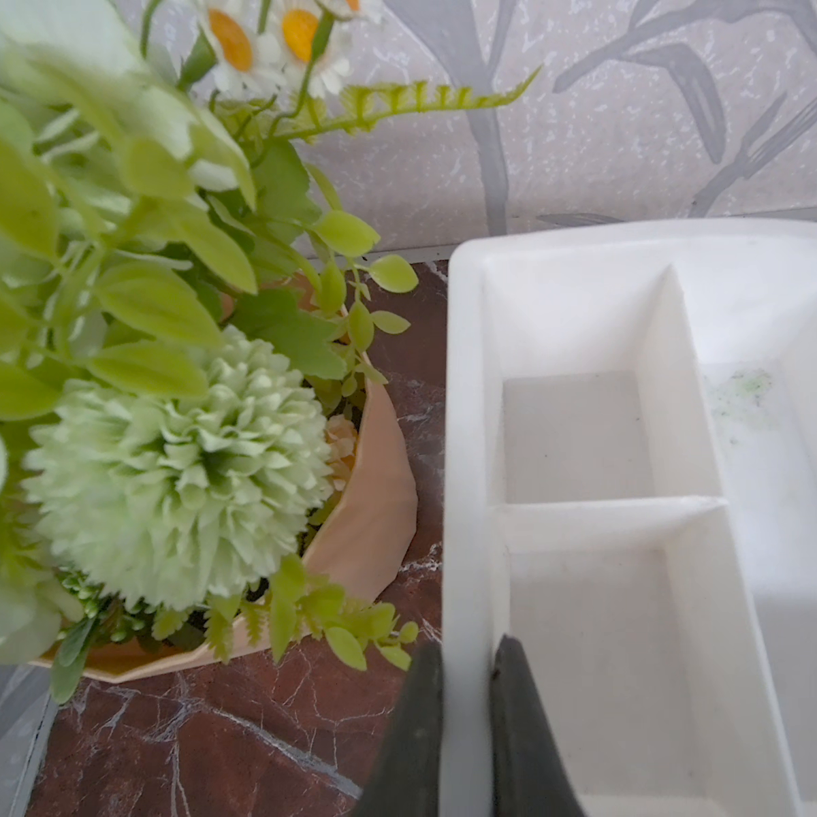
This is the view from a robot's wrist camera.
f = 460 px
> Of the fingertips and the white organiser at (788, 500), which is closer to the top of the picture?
The white organiser at (788, 500).
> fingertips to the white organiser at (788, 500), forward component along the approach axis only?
5.8 centimetres.
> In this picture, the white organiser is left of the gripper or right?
Right.
